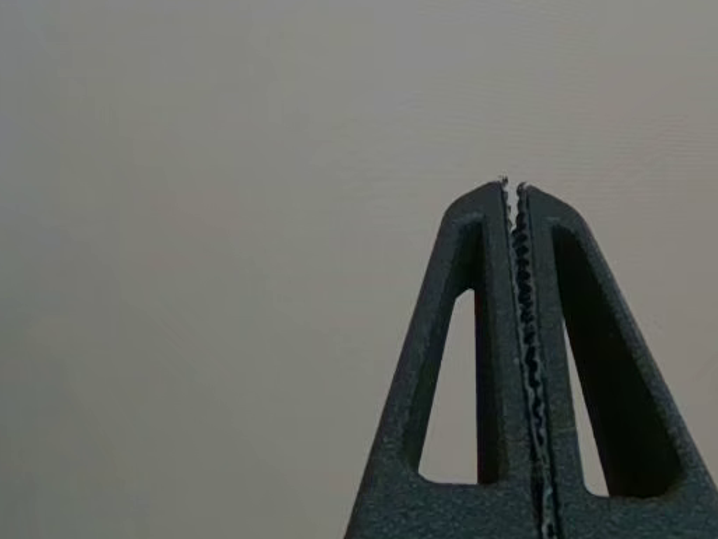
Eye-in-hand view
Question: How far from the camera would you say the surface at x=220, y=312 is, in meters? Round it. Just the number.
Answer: 0.60

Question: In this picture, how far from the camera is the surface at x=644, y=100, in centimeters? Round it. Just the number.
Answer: 48

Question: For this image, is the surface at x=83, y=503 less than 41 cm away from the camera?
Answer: no

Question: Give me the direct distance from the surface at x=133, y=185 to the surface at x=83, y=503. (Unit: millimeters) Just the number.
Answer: 321

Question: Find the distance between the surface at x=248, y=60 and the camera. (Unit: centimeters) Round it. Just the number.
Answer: 49

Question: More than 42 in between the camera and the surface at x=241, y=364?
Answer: no

